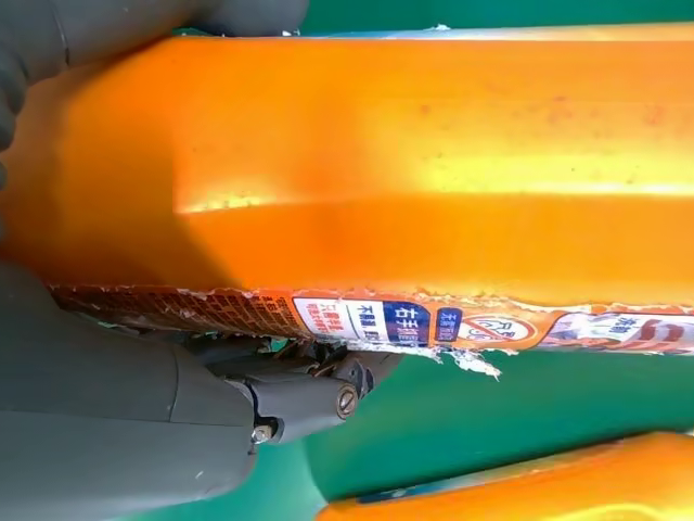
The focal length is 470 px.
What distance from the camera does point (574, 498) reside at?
0.262 meters

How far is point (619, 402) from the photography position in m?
0.271

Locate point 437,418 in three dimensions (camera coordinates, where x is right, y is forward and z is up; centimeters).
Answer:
(5.5, 28.7, -9.6)

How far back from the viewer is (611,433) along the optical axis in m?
0.284

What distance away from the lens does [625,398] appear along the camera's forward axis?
27.0 centimetres

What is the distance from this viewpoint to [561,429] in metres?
0.284

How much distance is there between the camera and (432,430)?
292 millimetres

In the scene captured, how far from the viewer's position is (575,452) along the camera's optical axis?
28.5 cm

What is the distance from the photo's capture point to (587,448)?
28.4 centimetres

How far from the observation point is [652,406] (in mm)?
272
